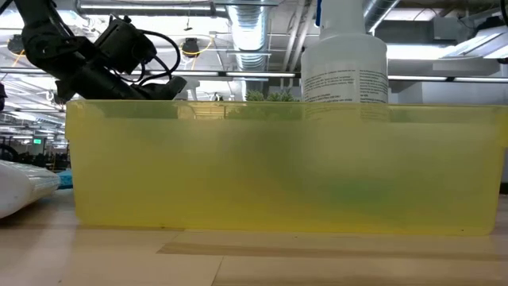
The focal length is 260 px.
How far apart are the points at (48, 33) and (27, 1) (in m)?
0.07
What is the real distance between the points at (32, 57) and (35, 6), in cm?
8.5
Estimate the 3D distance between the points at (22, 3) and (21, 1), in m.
0.003
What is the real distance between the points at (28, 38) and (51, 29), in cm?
3.3
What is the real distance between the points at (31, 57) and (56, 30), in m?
0.05
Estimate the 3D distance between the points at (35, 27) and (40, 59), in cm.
4.8
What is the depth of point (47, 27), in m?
0.38
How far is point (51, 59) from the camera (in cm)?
37.1
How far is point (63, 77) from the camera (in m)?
0.41
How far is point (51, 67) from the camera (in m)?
0.38
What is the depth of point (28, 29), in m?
0.37
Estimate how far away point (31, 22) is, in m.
0.38
